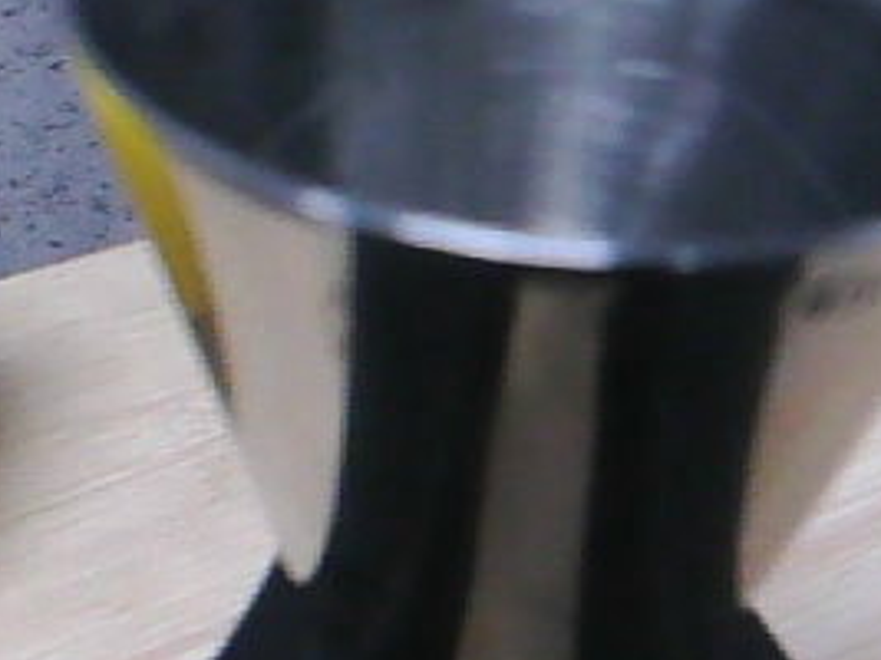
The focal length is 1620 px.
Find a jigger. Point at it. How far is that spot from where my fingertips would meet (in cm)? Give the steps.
Where the fingertips would meet: pixel (497, 649), depth ≈ 11.6 cm
Jigger: pixel (572, 130), depth ≈ 9.6 cm
Ahead = object depth - fingertip depth = 9.6 - 11.6 = -2.0 cm
Right of the fingertips ≈ 0.5 cm
Down from the fingertips ≈ -3.6 cm
Straight-line distance = √(ahead² + right² + down²) = √((-2.0)² + 0.5² + (-3.6)²) = 4.1 cm
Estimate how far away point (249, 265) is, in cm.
6.3
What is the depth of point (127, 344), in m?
0.230
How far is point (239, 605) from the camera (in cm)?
19.3
